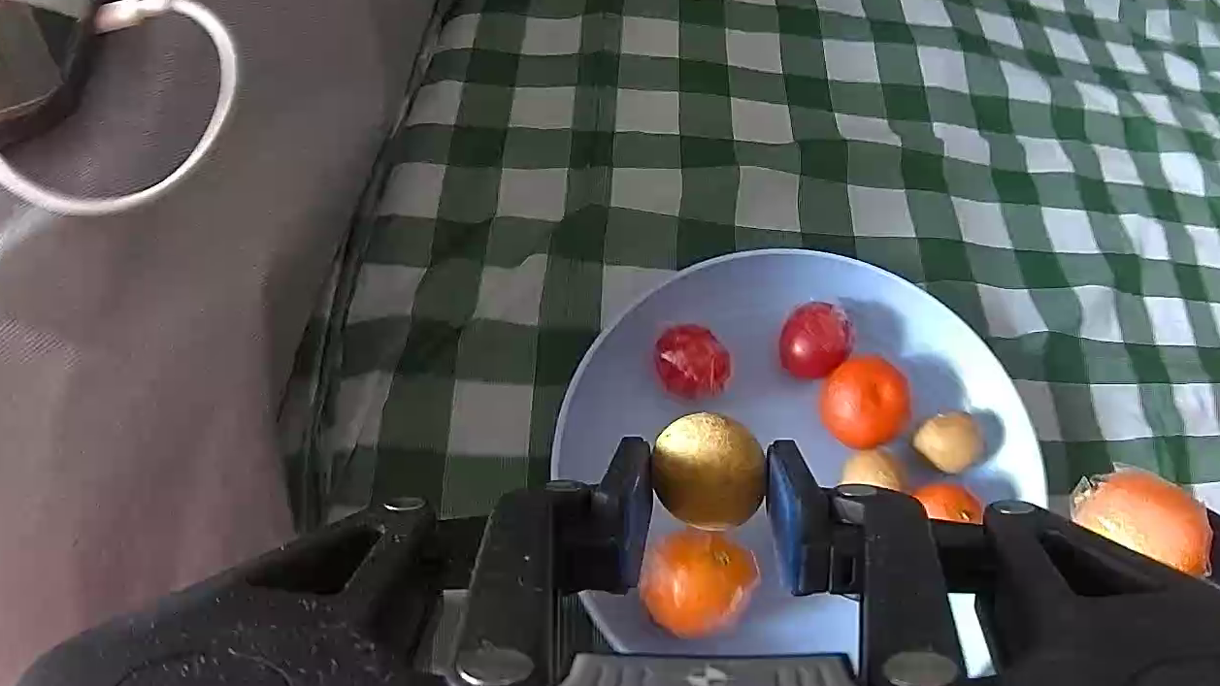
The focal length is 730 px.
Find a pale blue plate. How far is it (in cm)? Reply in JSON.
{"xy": [974, 351], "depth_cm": 29.8}
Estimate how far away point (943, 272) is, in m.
0.346
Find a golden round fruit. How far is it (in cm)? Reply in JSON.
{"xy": [708, 470], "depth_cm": 13.0}
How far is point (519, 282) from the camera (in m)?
0.300
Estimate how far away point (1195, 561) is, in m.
0.139
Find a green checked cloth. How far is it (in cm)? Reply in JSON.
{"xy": [1023, 21], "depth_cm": 46.9}
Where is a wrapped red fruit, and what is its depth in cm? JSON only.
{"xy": [692, 361], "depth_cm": 27.1}
